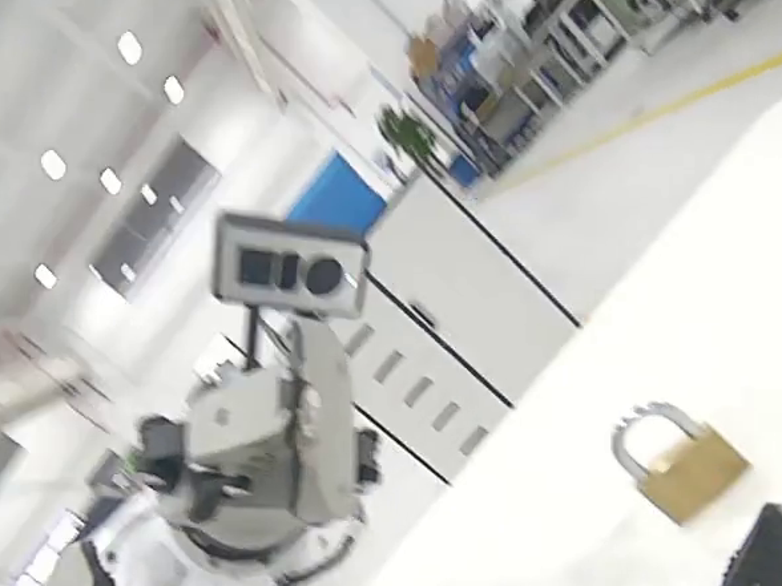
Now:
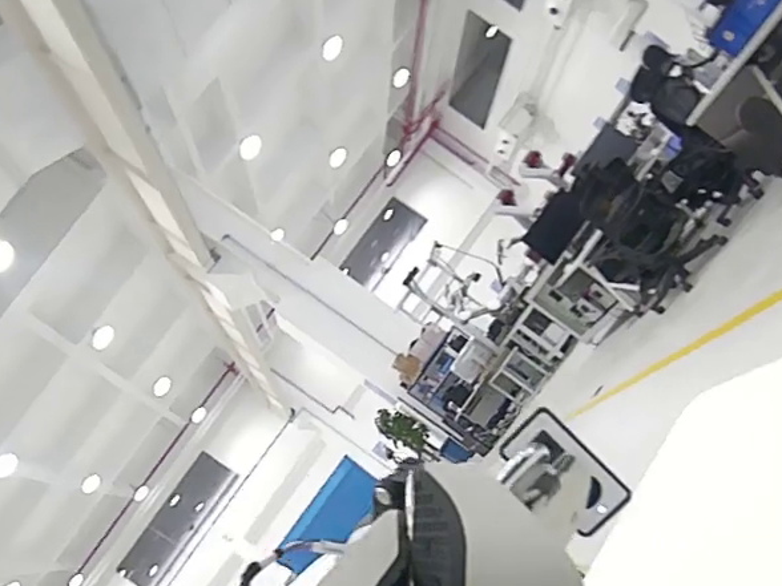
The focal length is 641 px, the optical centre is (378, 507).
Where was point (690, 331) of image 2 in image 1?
[765, 48]
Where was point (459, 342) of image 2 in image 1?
[486, 28]
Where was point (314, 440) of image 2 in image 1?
[306, 138]
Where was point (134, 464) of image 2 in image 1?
[102, 146]
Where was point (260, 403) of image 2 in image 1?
[245, 82]
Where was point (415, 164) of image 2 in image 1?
out of view
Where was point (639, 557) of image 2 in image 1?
[670, 296]
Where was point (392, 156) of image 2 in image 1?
out of view
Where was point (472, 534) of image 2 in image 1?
moved
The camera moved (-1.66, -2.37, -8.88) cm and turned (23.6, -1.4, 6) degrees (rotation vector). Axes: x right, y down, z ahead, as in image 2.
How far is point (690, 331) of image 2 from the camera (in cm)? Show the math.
In image 1: (765, 48)
Lens distortion: too large to triangulate
Depth ≈ 351.5 cm
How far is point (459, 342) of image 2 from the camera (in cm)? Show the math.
In image 1: (486, 28)
Lens distortion: too large to triangulate
Depth ≈ 597.8 cm
